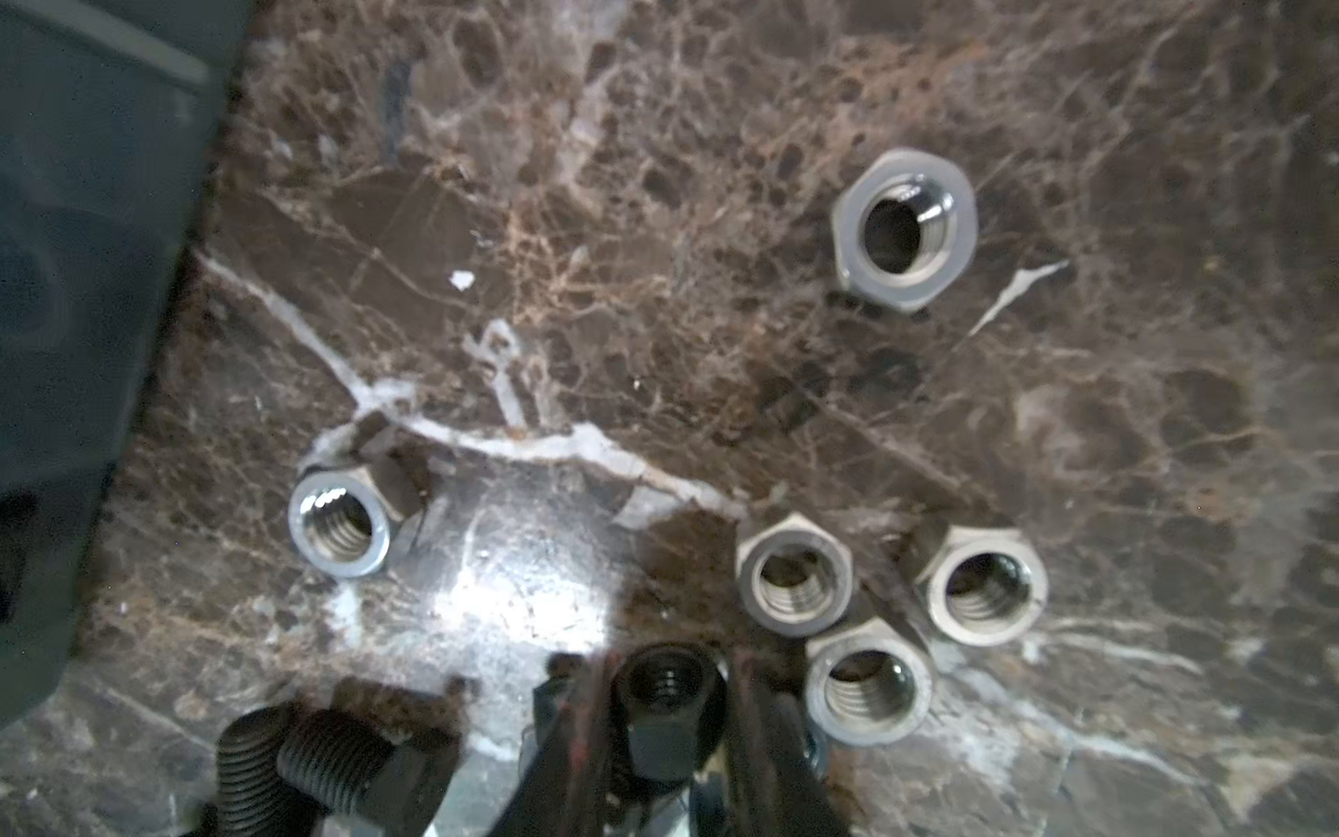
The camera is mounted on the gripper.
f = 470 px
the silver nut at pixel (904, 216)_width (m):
0.023
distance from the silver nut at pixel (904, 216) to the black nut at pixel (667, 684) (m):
0.092
